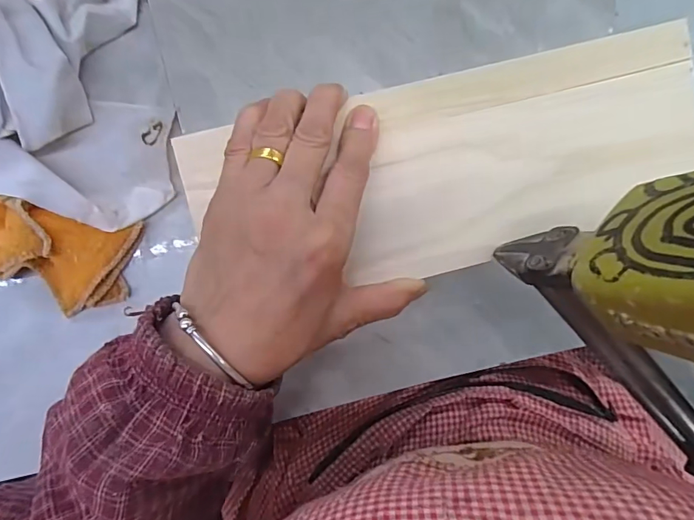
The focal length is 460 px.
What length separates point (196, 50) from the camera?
11.26 inches

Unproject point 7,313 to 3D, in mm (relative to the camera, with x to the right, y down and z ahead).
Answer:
(-222, 35, 279)

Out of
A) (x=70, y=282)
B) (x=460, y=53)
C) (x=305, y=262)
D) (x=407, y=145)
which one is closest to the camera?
(x=305, y=262)

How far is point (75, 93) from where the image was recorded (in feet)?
0.878

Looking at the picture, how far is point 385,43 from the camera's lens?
308mm

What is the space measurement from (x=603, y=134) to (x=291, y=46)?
189mm

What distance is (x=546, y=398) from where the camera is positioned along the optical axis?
1.096 feet

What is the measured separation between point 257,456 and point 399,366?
0.493 ft

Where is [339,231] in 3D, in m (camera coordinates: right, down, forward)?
(-0.004, -0.012, 0.193)

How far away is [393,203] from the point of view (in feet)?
0.810

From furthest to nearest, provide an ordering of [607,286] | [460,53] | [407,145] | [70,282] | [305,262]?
[460,53], [70,282], [407,145], [305,262], [607,286]

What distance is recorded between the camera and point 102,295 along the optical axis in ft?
0.927

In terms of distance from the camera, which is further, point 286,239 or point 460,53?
point 460,53

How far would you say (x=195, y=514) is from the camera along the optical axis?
21.7 centimetres

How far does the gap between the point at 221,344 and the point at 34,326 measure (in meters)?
0.177

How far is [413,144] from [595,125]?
9.9 centimetres

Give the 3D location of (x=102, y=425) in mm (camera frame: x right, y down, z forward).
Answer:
(-96, 65, 169)

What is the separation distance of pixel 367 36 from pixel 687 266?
0.235 m

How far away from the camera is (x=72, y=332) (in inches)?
11.44

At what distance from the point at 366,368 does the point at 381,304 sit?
9.5cm

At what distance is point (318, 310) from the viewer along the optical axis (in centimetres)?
20.2

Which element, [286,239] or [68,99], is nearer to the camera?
[286,239]

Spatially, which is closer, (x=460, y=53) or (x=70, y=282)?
(x=70, y=282)
